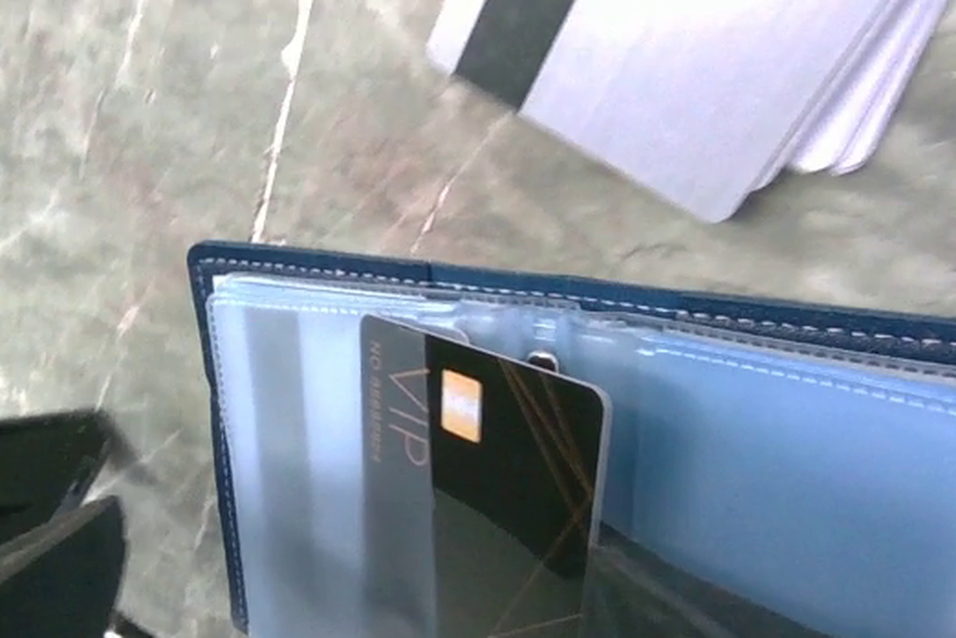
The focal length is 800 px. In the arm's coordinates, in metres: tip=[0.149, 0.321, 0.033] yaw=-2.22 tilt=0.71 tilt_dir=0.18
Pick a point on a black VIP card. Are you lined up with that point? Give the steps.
Black VIP card: pixel (517, 417)
Going straight down, the gripper lands at: (356, 502)
Offset right in the image ≈ 0.034 m
Offset up in the image ≈ 0.030 m
Image right, in the arm's axes = (cos(yaw), sin(yaw)) = (cos(-2.22), sin(-2.22)) = (-0.605, -0.797)
Image up, in the arm's axes = (-sin(yaw), cos(yaw)) = (0.797, -0.605)
Move = offset right * image right + offset up * image up = 0.034 * (-0.605, -0.797) + 0.030 * (0.797, -0.605) = (0.003, -0.045) m
Goal = tip + move = (0.149, 0.321) + (0.003, -0.045) = (0.152, 0.276) m
Length of the move = sqrt(0.003^2 + (-0.045)^2) = 0.045 m
Lined up (within 0.02 m)? 0.045 >= 0.02, so no
